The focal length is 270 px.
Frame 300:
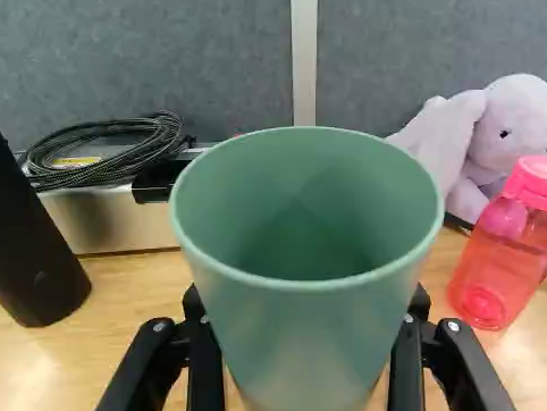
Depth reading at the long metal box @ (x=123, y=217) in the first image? About 35.9 centimetres
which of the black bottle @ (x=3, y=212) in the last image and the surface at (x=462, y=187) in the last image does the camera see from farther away The surface at (x=462, y=187) in the last image
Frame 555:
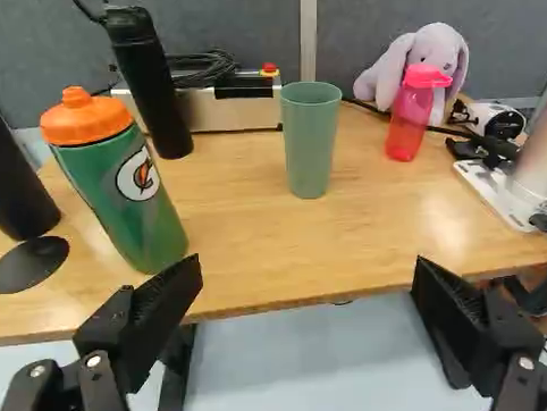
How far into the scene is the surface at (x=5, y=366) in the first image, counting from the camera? About 28.0 centimetres
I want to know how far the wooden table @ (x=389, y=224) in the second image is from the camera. About 40.5 centimetres
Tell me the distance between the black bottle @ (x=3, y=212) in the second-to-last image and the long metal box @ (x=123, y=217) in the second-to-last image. About 11.3 centimetres
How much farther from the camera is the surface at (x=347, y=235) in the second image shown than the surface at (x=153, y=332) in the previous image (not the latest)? 27.2 centimetres
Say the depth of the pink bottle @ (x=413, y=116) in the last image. About 46.1 centimetres
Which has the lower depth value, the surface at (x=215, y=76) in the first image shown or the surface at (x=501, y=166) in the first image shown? The surface at (x=501, y=166) in the first image shown
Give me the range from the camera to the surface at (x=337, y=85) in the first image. About 49.2 centimetres
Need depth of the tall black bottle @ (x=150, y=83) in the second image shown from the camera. About 49.1 centimetres
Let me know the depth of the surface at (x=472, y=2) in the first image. About 41.6 centimetres
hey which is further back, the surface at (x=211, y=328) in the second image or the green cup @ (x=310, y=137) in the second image The surface at (x=211, y=328) in the second image
